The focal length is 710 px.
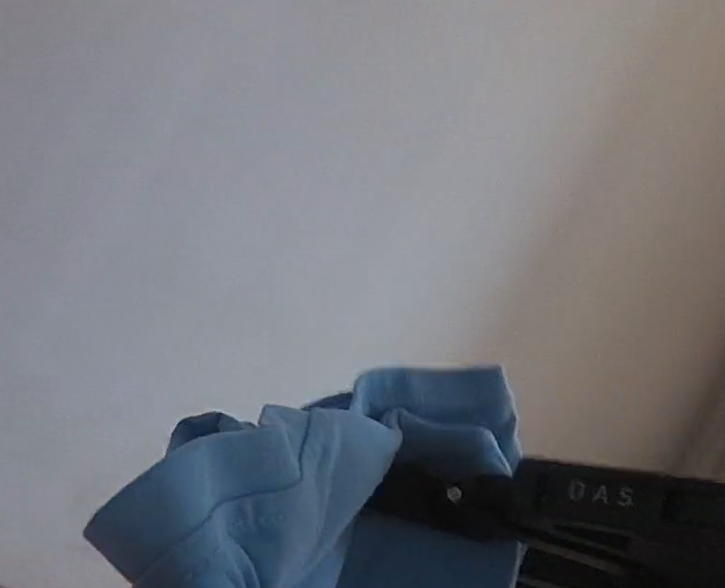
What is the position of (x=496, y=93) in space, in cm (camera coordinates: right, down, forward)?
(25.8, -38.4, 128.9)

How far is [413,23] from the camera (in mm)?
1226

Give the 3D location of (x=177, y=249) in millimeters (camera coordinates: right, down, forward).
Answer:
(-309, -81, 1176)

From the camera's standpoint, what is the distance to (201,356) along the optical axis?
47.91 inches

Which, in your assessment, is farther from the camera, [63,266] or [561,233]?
[561,233]

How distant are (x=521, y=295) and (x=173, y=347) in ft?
2.199

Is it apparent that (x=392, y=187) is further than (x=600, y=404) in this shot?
No

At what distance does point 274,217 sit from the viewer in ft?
3.987

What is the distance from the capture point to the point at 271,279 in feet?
4.043

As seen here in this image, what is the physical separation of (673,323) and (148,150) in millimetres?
1140

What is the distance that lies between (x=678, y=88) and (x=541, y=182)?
1.375ft

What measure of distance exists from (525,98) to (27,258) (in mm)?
949

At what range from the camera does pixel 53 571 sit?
1197 mm

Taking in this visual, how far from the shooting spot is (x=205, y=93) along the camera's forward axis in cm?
114.8

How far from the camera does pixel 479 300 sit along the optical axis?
4.434 ft

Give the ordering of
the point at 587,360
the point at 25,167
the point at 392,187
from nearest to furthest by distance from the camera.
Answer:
the point at 25,167
the point at 392,187
the point at 587,360

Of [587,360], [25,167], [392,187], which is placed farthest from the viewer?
[587,360]

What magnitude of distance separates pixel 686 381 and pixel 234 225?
1.071m

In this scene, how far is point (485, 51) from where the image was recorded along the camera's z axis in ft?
4.168

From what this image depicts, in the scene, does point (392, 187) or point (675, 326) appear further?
point (675, 326)

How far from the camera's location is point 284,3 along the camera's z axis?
3.800 ft

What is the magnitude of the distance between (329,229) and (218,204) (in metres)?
0.198

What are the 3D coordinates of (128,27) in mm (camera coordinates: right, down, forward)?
(-366, -464, 1091)
